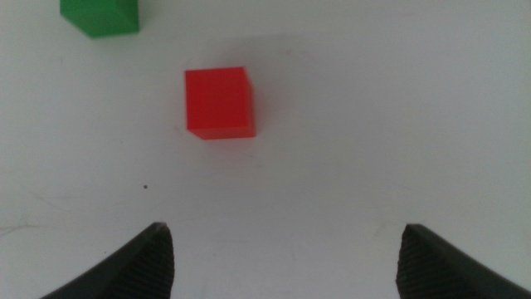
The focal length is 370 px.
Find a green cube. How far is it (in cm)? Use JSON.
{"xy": [102, 17], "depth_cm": 33.1}
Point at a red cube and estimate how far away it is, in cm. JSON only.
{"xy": [219, 101], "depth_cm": 28.5}
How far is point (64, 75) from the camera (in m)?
0.36
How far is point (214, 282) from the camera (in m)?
0.33
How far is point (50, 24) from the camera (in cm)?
37.2
